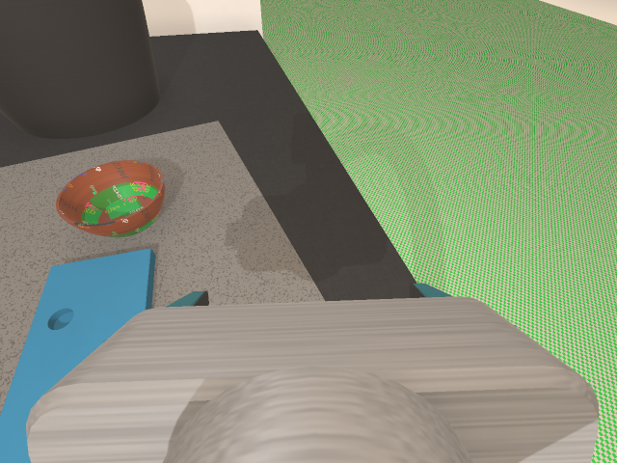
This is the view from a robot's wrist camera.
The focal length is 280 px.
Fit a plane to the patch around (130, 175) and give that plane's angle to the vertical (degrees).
About 22°
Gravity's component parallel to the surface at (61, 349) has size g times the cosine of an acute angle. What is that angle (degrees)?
About 90°
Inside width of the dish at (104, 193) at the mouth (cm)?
About 8 centimeters
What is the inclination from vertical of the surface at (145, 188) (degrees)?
About 32°
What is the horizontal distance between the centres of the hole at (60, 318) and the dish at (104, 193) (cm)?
About 11 centimeters
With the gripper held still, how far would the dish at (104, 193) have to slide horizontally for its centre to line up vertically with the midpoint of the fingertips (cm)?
About 22 centimeters
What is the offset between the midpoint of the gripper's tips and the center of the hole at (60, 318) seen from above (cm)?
About 18 centimeters
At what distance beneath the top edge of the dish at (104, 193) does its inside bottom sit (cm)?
About 3 centimeters
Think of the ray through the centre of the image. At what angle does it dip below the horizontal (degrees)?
About 50°
